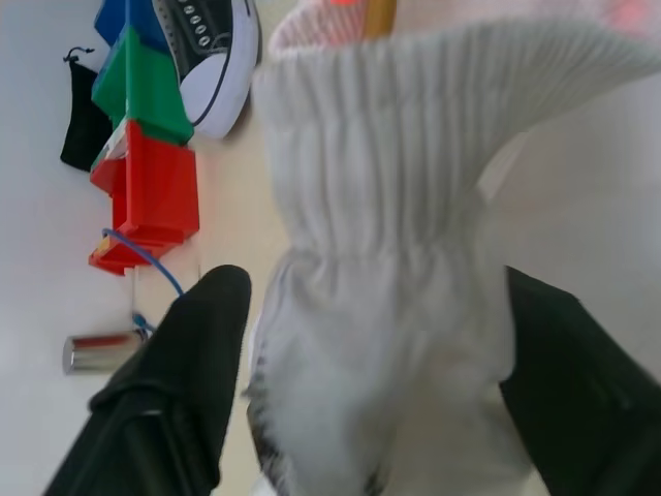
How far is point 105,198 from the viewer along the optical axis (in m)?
0.560

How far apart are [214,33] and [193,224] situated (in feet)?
0.605

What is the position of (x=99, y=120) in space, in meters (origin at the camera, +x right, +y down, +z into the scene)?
(-0.315, -0.179, 0.550)

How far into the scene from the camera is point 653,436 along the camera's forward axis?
0.181ft

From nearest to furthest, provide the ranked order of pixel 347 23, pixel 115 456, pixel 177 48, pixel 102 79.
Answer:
pixel 115 456 → pixel 347 23 → pixel 177 48 → pixel 102 79

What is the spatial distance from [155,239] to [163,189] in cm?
5.1

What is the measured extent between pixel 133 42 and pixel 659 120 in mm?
478

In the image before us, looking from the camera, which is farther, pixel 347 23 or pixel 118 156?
pixel 118 156

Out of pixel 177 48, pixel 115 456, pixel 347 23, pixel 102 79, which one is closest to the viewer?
pixel 115 456

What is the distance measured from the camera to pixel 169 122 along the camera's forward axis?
1.455 feet

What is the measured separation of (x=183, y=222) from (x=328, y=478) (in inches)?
15.35

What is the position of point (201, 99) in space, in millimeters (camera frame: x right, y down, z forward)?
(-114, -135, 361)

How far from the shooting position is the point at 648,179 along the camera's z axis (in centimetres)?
14.8

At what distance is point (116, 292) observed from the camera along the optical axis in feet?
1.770

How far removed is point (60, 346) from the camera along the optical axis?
1.586ft

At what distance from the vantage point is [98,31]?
56.4 centimetres

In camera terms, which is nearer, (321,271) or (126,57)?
(321,271)

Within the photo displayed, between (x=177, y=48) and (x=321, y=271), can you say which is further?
(x=177, y=48)

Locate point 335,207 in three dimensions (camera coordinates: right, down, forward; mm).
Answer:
(1, -7, 65)

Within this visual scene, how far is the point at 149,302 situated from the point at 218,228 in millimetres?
182

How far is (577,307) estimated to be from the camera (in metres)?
0.069

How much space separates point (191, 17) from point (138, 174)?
158 millimetres

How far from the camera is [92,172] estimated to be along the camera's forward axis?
486mm
